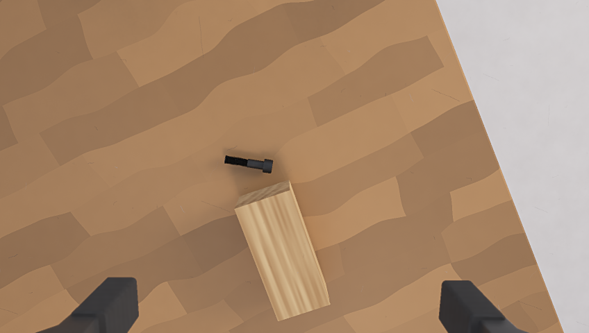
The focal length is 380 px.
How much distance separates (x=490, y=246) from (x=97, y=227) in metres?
0.280

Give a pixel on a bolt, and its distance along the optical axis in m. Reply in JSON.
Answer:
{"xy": [251, 163], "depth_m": 0.253}

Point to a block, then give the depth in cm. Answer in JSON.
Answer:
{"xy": [282, 250], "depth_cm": 24.3}

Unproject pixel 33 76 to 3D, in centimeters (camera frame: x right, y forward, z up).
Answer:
(-16.7, 24.6, 5.8)

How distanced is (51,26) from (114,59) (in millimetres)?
42

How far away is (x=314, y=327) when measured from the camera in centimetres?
28.7

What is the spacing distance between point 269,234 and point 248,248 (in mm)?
39

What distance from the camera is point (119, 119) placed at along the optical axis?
253 mm

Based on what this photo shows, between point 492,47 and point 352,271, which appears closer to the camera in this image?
point 352,271

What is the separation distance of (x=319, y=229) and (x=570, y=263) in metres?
1.105

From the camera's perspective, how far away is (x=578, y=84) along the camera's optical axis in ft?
3.156

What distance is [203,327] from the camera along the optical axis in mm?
284

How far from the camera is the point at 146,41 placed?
9.59 inches

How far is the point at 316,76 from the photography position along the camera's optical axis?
0.251 meters

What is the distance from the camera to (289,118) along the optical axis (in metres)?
0.256

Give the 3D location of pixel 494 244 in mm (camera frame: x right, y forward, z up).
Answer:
(145, 278, -57)

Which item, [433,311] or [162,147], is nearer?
[162,147]

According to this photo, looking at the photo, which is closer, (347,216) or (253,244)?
(253,244)

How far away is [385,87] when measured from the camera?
253 mm
